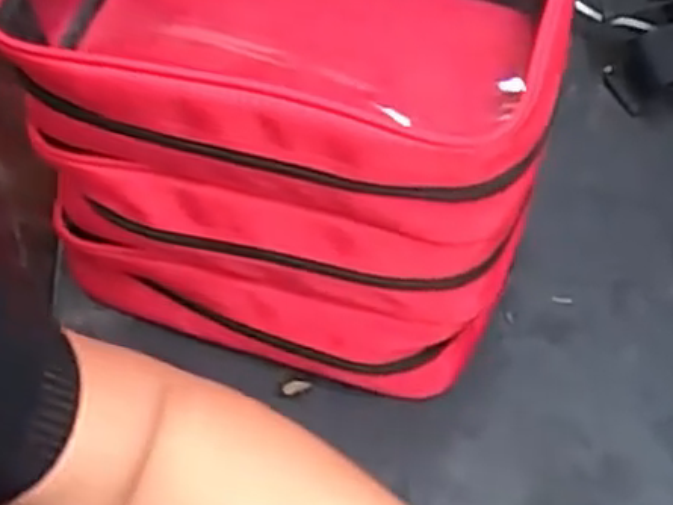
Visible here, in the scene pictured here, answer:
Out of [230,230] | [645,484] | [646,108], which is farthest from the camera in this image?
[646,108]

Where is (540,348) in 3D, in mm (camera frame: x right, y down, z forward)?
(117, 55, 582)

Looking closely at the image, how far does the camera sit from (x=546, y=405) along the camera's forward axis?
1.810 feet

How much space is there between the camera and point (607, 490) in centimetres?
53.0

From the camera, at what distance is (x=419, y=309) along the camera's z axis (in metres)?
0.496

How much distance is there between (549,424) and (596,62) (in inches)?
12.07

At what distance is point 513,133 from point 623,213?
28.1 cm

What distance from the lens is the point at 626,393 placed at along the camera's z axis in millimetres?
567

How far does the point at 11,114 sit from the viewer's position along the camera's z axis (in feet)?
3.765

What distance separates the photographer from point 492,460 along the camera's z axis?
537mm

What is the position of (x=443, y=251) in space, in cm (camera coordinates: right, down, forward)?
(4.8, 0.0, 45.0)

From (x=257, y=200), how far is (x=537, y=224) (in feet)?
0.817

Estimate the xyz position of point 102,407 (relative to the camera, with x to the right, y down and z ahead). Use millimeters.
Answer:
(-80, 53, 349)

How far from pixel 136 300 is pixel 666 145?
0.364 meters

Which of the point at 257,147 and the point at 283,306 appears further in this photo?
the point at 283,306

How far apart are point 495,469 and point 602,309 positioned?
0.423 feet

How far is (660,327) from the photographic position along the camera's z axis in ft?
1.952

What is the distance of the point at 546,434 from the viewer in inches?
21.30

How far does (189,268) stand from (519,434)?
195 millimetres

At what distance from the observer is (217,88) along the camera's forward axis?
0.408 metres

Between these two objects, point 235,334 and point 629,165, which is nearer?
point 235,334

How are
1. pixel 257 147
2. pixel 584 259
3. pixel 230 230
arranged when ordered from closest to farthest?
pixel 257 147
pixel 230 230
pixel 584 259

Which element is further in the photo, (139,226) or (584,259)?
(584,259)
